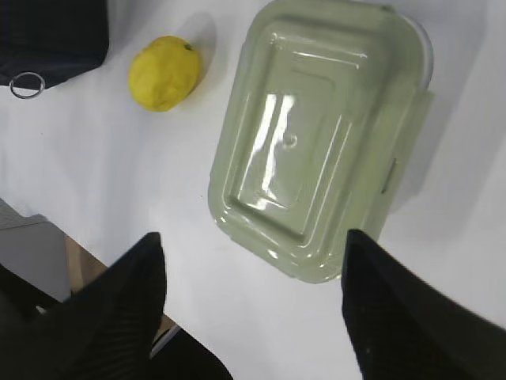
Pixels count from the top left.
sideways move to the lemon at pixel (163, 73) (cm; positive means right) = -6.2
remaining end effector advance to the lunch box at pixel (316, 142) (cm) = 9.2
the lunch box at pixel (316, 142) offset left or right of the gripper (cm; positive means right) = 3.6
estimated depth of the lemon at pixel (163, 73) (cm) = 29.3
Image-frame vertical shift to point the jaws at the lemon at pixel (163, 73) = up
